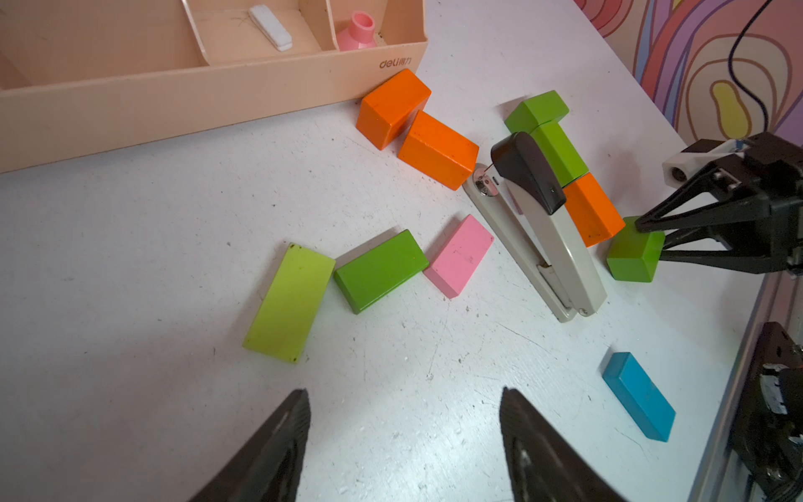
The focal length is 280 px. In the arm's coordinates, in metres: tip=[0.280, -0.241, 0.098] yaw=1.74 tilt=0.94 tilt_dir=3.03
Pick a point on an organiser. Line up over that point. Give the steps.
Organiser: at (217, 83)
Spot straight below the gripper: (353, 395)
Error right in the picture: about -0.099 m
Error up in the picture: about 0.153 m
Picture right, in the arm's axes = (cos(yaw), sin(yaw)) = (cos(1.74), sin(1.74)) = (-0.168, 0.986)
Picture up, in the arm's axes = (-sin(yaw), cos(yaw)) = (-0.986, -0.168)
Move = error right * picture right + error up * picture up = -0.099 * (-0.168, 0.986) + 0.153 * (-0.986, -0.168) = (-0.134, -0.123) m
Goal = tip + move = (0.280, -0.241) + (-0.134, -0.123) = (0.146, -0.364) m
Distance to move = sqrt((-0.134)^2 + (-0.123)^2) = 0.182 m
Lined up before the move (within 0.02 m)? 0.182 >= 0.02, so no
